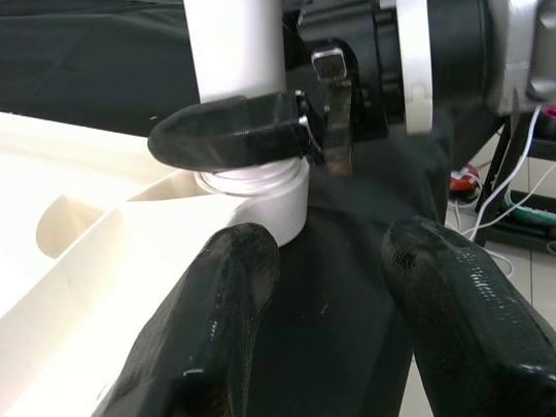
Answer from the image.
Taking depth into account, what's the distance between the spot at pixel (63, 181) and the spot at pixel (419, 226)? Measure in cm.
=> Around 18.4 cm.
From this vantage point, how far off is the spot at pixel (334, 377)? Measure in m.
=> Close to 0.171 m.
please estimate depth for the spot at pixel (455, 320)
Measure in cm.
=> Looks like 6.4 cm.
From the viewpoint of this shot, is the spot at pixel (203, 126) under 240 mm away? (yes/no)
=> Yes
